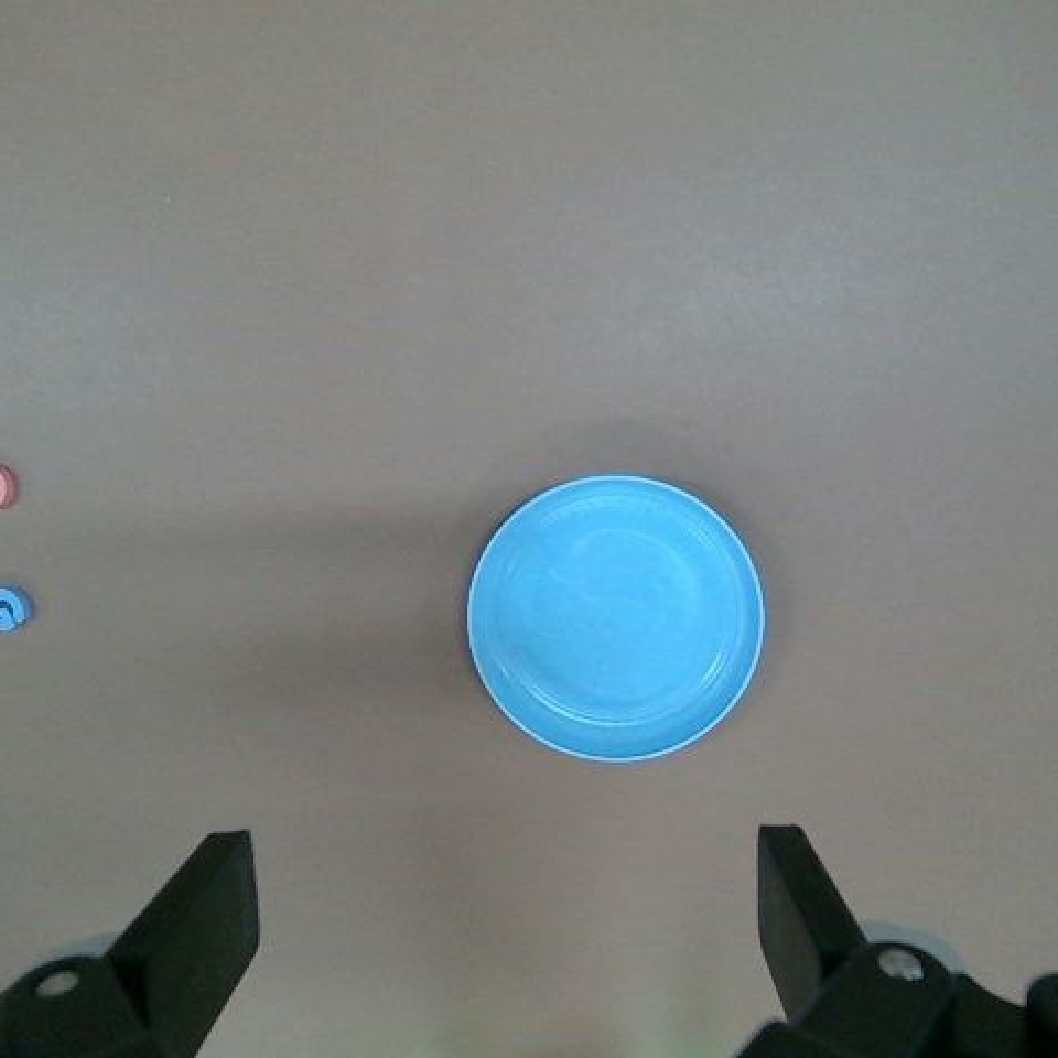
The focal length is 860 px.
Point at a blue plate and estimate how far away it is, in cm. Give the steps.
Location: (613, 594)
Edge pixels: (468, 619), (763, 619)
Apparent size = 763 − 468 = 295 px
Real size ≈ 19.9 cm
Depth = focal length × real size ÷ apparent size = 860 × 19.9 ÷ 295 = 58.0 cm
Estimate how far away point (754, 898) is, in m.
0.626
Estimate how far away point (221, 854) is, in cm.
15.0
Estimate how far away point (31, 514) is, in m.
0.608
